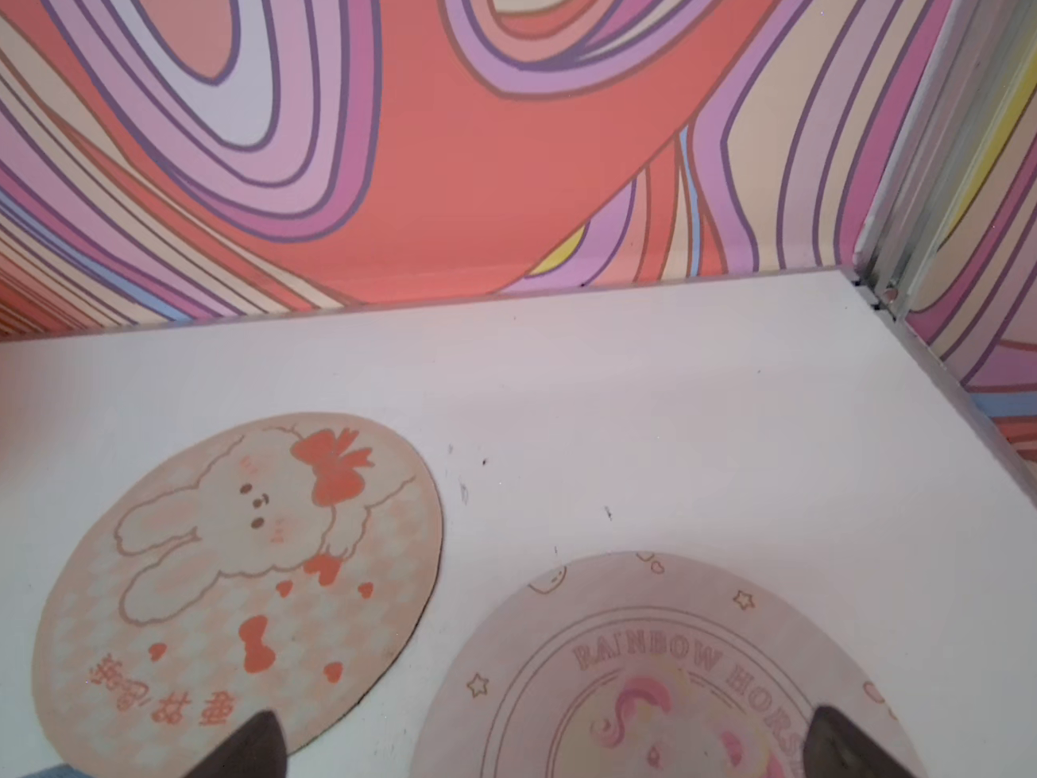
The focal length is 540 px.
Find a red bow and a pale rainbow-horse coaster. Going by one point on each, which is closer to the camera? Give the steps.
Red bow: at (257, 646), depth ≈ 22.1 cm
Pale rainbow-horse coaster: at (644, 726), depth ≈ 19.8 cm
Depths: 19.8 < 22.1
Answer: pale rainbow-horse coaster
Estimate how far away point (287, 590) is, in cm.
23.8
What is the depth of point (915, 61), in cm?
34.0
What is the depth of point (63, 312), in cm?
40.8
